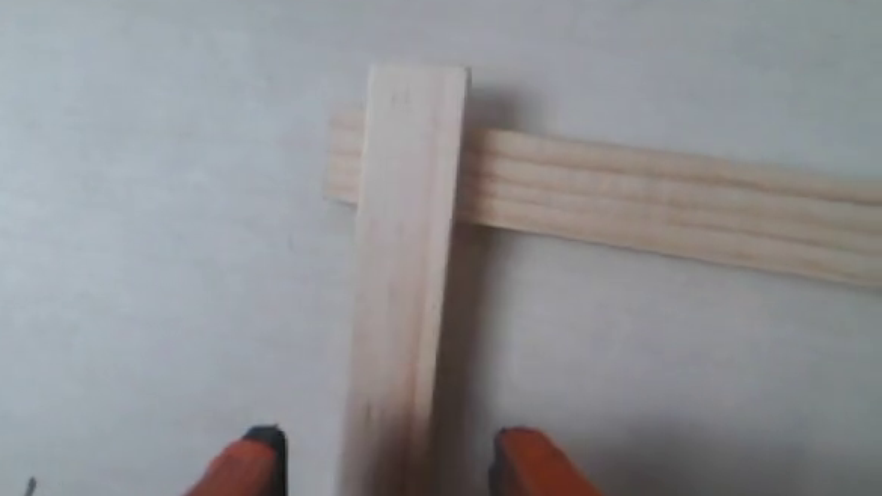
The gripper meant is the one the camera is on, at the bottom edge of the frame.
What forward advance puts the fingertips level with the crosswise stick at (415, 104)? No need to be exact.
around 3 cm
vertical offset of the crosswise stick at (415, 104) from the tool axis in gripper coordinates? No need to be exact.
up by 6 cm
